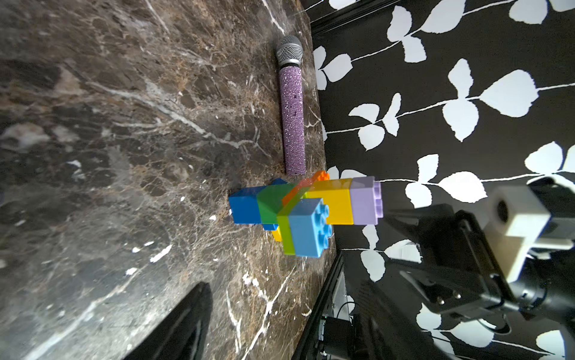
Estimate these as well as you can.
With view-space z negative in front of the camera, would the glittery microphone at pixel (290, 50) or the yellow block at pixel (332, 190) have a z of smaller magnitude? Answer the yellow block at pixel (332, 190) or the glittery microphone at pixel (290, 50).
The yellow block.
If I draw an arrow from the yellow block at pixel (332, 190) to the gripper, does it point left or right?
Left.
